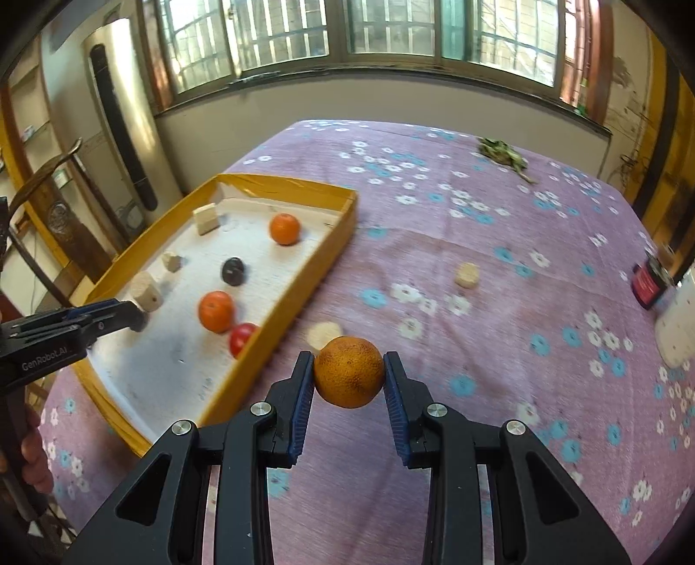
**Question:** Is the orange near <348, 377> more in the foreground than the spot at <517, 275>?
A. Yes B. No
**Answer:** A

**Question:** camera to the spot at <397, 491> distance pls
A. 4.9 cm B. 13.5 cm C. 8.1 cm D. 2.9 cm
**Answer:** B

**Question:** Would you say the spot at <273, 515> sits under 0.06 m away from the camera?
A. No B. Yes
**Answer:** A

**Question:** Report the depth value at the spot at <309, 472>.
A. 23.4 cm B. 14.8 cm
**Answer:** B

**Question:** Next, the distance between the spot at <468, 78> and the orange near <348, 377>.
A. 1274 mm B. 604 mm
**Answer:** A

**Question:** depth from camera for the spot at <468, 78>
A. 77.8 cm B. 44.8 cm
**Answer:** A

